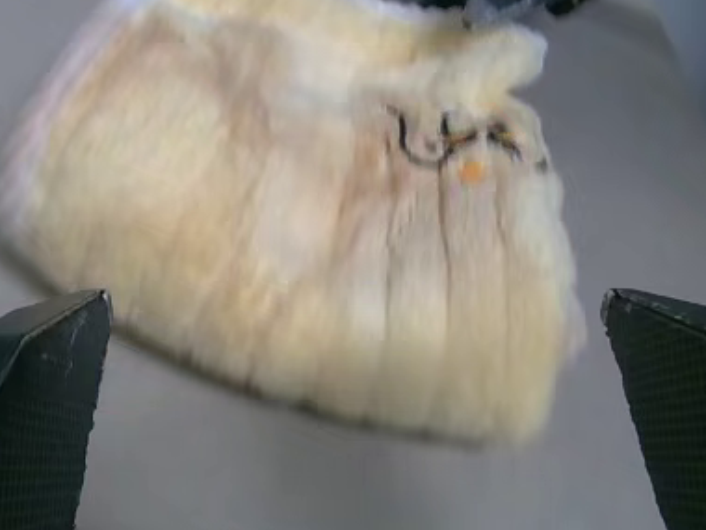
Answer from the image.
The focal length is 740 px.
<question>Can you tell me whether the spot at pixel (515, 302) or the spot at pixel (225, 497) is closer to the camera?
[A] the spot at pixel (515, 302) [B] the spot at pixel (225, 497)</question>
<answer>[B] the spot at pixel (225, 497)</answer>
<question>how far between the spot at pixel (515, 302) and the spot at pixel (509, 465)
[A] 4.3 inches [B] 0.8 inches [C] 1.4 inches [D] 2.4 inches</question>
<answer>[C] 1.4 inches</answer>
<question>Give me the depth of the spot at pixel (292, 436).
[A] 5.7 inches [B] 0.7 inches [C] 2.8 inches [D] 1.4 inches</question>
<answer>[A] 5.7 inches</answer>
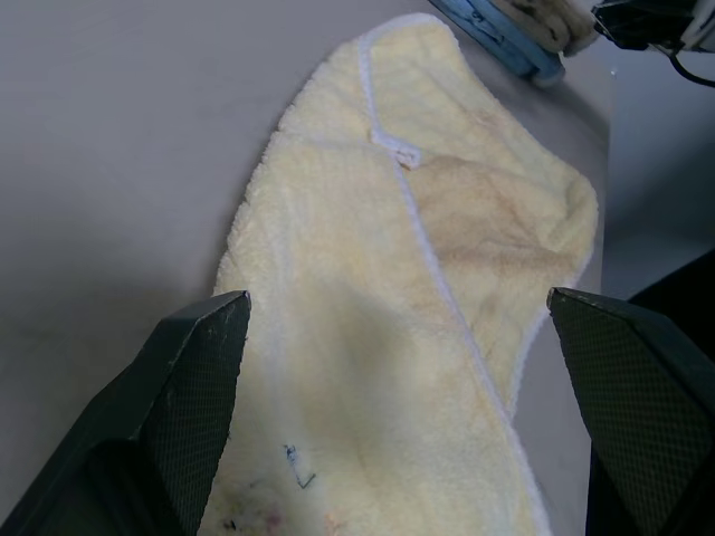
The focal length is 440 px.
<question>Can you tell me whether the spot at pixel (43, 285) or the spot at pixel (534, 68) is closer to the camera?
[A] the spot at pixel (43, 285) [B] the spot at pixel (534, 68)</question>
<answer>[A] the spot at pixel (43, 285)</answer>
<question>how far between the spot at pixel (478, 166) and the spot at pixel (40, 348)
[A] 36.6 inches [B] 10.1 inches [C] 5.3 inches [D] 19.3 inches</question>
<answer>[B] 10.1 inches</answer>
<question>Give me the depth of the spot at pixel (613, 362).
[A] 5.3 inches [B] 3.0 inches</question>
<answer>[B] 3.0 inches</answer>
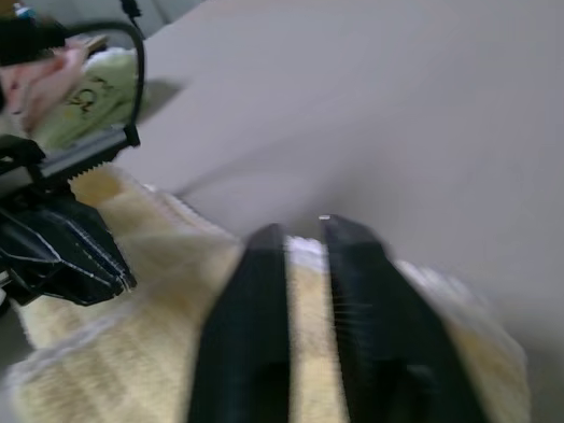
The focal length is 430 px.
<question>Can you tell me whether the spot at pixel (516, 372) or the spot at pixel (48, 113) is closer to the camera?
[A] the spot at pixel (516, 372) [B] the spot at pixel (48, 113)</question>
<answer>[A] the spot at pixel (516, 372)</answer>
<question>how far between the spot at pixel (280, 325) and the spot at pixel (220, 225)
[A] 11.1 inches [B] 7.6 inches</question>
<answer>[B] 7.6 inches</answer>
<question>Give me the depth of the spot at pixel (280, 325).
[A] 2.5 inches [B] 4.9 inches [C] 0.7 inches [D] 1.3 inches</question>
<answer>[A] 2.5 inches</answer>
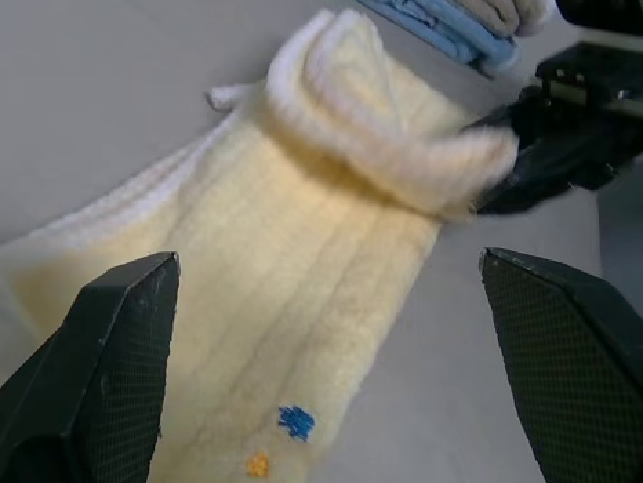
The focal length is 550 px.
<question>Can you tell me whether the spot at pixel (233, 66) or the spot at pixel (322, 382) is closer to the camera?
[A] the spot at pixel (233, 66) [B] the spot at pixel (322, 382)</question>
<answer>[B] the spot at pixel (322, 382)</answer>
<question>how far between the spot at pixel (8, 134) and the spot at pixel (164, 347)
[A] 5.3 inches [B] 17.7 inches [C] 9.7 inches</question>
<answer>[A] 5.3 inches</answer>
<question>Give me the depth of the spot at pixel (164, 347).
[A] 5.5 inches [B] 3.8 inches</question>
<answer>[B] 3.8 inches</answer>
